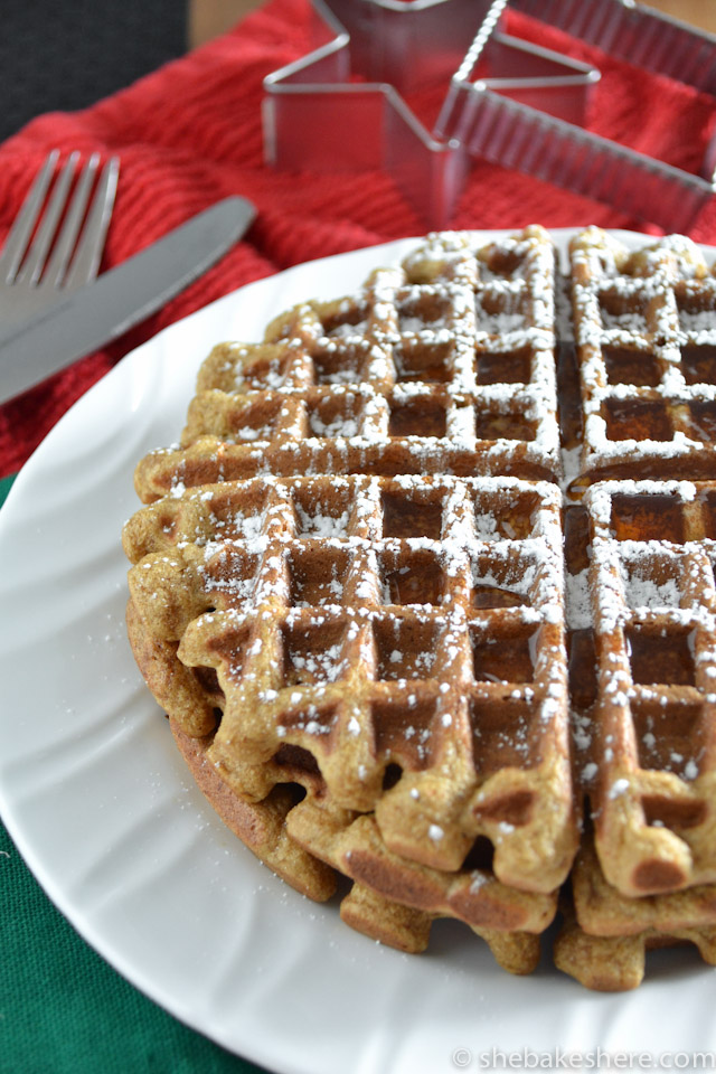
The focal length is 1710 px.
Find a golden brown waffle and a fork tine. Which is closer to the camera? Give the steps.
Golden brown waffle: pixel (373, 651), depth ≈ 32.3 cm
Fork tine: pixel (95, 228), depth ≈ 47.5 cm
Depths: 32.3 < 47.5
Closer to the camera: golden brown waffle
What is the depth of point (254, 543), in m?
0.339
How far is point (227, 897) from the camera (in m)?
0.320
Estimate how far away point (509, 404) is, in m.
0.362
